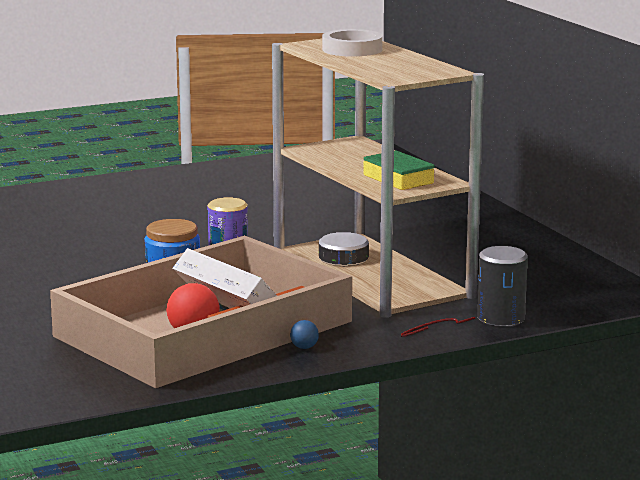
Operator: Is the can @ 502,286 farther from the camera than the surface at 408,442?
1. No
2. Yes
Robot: 1
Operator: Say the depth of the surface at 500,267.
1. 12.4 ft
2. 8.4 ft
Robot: 2
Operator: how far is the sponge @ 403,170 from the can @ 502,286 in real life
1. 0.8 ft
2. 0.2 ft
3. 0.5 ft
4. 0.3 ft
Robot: 1
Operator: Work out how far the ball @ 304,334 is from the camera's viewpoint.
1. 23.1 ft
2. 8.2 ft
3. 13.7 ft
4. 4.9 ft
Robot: 2
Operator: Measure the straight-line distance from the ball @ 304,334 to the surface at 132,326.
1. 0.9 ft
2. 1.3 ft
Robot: 1
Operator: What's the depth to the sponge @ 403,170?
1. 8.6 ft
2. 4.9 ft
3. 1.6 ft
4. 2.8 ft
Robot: 1
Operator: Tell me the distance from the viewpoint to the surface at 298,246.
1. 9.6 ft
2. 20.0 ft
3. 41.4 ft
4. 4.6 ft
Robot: 1
